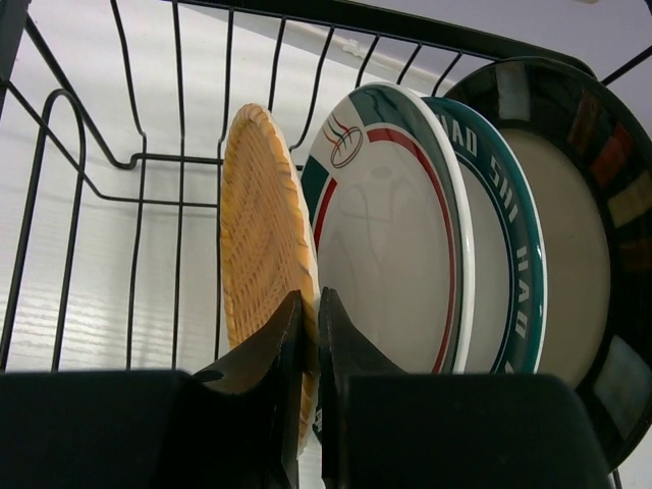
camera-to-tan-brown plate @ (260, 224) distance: 211mm
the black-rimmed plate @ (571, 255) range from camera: 165mm
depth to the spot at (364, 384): 39mm
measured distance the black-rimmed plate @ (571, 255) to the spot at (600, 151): 42mm
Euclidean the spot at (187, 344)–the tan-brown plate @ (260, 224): 121mm
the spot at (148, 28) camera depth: 340mm
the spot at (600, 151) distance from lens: 154mm
